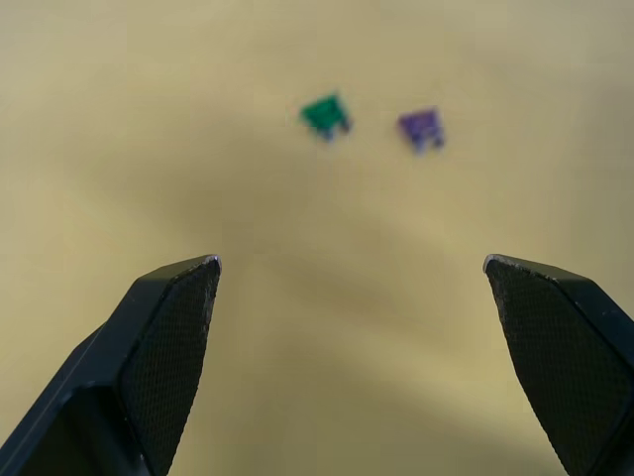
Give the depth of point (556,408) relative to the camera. Approx. 7.4 cm.
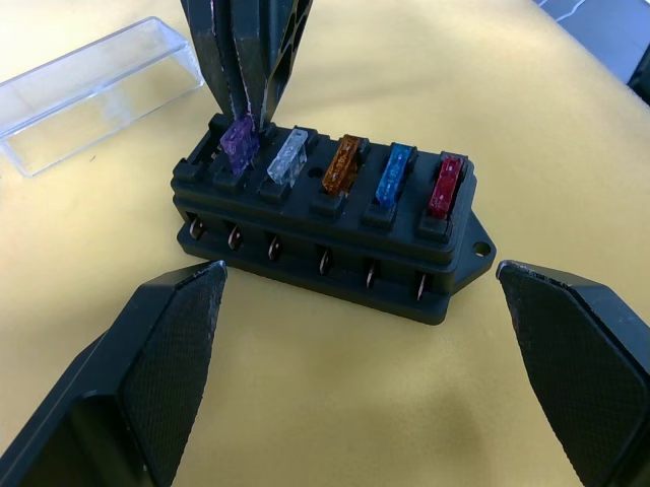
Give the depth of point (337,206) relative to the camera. Approx. 11.8 cm.
